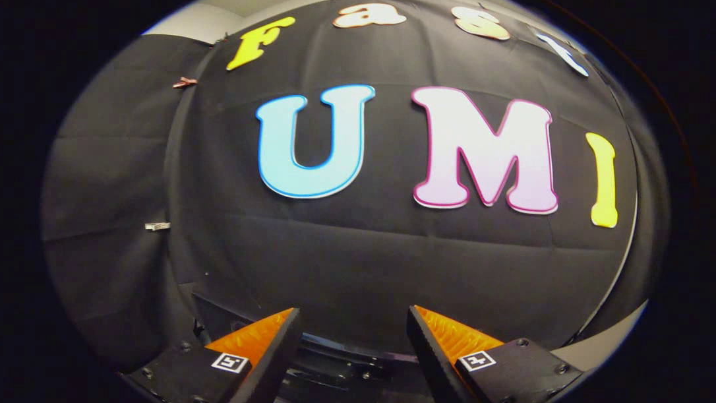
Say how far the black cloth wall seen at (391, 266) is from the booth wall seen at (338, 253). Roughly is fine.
~129 mm.
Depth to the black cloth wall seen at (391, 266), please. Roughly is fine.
~454 mm.
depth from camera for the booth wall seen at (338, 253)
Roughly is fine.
~490 mm.
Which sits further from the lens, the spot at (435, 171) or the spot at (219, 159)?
The spot at (219, 159).
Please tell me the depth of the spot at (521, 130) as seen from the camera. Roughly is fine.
~361 mm.
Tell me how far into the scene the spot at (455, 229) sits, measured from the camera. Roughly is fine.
~414 mm.
